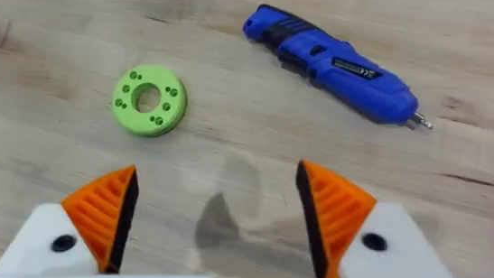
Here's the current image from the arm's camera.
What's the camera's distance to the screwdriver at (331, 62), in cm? 35.2 cm
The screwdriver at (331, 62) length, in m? 0.236 m
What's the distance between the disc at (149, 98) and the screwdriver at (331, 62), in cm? 21.8 cm
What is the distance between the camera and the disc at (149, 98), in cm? 41.7 cm
